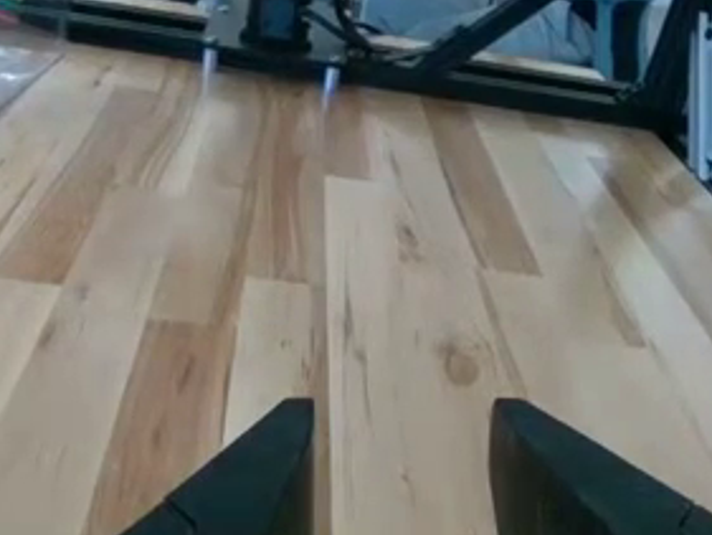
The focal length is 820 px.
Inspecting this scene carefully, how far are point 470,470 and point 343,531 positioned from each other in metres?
0.067

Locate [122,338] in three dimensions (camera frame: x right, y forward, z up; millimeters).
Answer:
(-109, 379, -33)

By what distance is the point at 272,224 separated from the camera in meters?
0.501

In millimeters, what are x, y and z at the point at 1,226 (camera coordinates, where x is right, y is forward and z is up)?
(-193, 443, 22)

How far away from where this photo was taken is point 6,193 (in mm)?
474

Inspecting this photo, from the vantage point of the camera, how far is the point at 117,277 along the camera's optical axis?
42.2cm

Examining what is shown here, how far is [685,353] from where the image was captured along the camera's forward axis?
455mm

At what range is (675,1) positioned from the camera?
74.1cm

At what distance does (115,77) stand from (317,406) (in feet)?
1.365

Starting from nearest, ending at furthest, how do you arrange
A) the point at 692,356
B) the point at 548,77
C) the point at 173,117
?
the point at 692,356 → the point at 173,117 → the point at 548,77

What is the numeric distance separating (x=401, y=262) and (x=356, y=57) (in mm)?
317

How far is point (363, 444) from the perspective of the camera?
34.6 cm

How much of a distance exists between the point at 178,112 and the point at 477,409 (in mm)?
364

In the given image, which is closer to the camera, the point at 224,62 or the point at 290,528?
the point at 290,528

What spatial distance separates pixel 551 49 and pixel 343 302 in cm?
49.9

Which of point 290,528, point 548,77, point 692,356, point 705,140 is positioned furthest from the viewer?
point 548,77

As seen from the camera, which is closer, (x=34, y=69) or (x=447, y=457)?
(x=447, y=457)

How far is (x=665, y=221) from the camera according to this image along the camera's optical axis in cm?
61.2

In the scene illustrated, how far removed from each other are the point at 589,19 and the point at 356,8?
0.224m

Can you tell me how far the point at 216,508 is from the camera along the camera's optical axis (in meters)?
0.072

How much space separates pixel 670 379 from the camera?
0.430 m

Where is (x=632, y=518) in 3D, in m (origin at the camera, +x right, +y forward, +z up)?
(0.025, 0.073, -0.022)

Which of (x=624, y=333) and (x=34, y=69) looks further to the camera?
(x=34, y=69)
